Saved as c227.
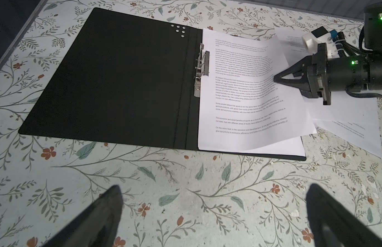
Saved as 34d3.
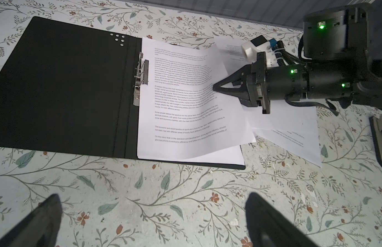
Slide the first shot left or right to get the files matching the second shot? left
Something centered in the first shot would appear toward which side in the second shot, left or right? left
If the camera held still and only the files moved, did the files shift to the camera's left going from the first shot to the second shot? yes
